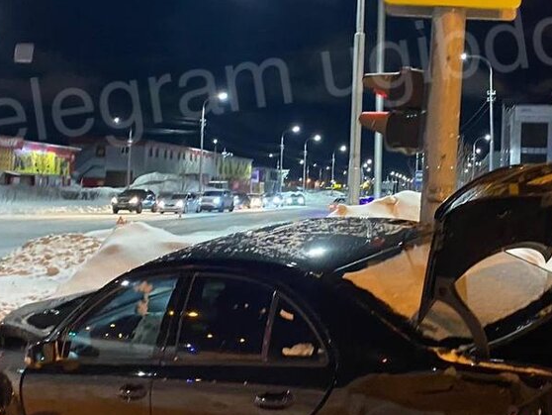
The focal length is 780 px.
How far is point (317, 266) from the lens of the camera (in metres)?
3.64

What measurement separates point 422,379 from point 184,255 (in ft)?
5.05

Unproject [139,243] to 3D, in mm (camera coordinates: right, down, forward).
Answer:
(-1812, 474, 10987)

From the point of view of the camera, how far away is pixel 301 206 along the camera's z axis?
69023 millimetres

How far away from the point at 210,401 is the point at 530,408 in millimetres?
1435

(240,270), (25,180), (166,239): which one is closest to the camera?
(240,270)

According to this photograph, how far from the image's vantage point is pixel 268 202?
73607 mm

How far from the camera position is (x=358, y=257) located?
3.82 m

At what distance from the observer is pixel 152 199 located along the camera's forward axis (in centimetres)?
4775

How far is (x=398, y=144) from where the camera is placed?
5502 millimetres

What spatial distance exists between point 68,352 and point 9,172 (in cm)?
7693

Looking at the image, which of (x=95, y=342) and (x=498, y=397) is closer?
(x=498, y=397)

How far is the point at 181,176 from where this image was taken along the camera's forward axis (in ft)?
244

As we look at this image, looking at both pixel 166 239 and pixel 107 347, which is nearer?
pixel 107 347

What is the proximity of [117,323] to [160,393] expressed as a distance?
56 cm

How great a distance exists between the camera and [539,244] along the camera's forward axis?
11.8 ft

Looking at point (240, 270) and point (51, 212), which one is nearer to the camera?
point (240, 270)

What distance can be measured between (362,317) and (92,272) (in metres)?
7.18

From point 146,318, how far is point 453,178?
7.23 feet

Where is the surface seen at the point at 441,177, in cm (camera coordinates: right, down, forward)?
(109, -19, 507)

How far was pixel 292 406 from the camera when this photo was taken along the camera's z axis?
3.33m

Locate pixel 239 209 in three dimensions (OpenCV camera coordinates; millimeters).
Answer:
(-2617, 122, 60147)

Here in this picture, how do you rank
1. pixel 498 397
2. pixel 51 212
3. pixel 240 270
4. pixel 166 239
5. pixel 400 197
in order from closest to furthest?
pixel 498 397, pixel 240 270, pixel 166 239, pixel 400 197, pixel 51 212
